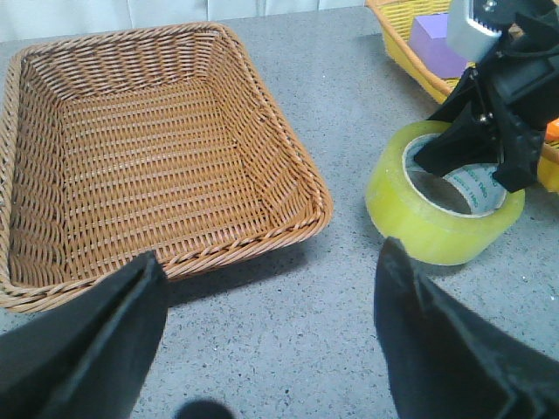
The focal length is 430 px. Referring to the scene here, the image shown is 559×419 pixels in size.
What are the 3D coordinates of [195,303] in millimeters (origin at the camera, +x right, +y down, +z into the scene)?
(-67, 89, 337)

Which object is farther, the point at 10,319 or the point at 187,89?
the point at 187,89

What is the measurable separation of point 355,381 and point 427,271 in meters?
0.116

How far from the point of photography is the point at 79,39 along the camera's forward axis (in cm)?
48.1

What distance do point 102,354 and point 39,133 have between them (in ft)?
1.313

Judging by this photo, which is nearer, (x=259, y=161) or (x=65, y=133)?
(x=259, y=161)

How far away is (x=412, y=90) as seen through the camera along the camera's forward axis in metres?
0.561

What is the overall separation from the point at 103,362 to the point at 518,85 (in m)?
0.295

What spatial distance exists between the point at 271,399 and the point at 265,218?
14.9 cm

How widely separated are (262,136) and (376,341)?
0.208m

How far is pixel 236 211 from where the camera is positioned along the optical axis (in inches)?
15.22

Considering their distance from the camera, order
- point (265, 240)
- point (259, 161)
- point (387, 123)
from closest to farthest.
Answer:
point (265, 240), point (259, 161), point (387, 123)

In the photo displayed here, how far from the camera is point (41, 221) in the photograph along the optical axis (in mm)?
345

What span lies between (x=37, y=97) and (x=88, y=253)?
0.205 meters

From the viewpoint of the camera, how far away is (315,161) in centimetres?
45.9

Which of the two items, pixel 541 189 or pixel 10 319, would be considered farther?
pixel 541 189

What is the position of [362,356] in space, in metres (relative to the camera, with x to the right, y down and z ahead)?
(0.060, 0.121, 0.314)

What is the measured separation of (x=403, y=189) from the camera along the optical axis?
318 millimetres

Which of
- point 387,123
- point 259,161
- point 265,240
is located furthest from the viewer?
point 387,123

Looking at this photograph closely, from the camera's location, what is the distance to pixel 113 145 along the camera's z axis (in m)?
0.442

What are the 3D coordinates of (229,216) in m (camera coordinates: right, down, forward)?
(-0.045, 0.024, 0.381)

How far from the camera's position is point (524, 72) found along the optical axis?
0.924ft

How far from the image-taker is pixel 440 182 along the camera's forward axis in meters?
0.439
